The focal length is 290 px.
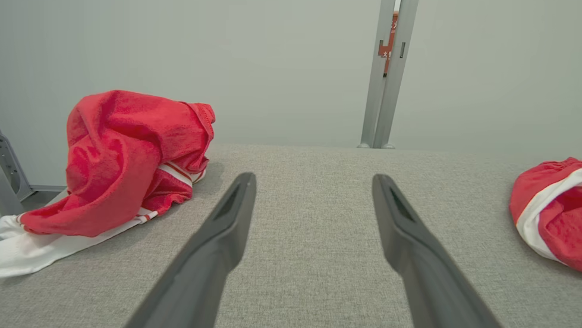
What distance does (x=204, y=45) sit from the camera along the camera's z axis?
665mm

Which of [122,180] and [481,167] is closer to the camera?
[122,180]

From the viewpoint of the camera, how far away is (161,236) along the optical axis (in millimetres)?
280

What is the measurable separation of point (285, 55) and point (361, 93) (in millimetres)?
205

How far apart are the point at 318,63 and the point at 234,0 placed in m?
0.224

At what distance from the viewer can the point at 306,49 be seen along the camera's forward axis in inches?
26.13

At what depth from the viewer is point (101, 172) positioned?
241mm

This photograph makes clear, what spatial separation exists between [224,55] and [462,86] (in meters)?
0.575

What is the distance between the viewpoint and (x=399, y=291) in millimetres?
226

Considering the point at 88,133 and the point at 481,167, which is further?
the point at 481,167

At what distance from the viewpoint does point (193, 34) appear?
0.655m

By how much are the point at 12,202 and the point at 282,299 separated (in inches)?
27.72

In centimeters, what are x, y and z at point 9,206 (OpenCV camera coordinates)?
(-59.2, 8.9, 61.0)

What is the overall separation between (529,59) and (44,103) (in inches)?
46.91

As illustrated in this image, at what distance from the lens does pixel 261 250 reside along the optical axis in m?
0.262

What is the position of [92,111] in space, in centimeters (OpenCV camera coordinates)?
(-17.4, -4.6, 26.0)

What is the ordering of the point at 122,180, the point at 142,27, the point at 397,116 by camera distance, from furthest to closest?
1. the point at 397,116
2. the point at 142,27
3. the point at 122,180

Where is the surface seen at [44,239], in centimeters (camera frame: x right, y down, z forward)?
(-21.7, 6.6, 25.6)

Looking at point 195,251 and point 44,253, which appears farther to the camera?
point 44,253

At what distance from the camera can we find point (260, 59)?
678mm

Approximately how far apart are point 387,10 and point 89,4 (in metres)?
0.643

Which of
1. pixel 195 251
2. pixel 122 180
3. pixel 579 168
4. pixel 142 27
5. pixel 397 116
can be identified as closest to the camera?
pixel 195 251

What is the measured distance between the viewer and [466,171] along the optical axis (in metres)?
0.397
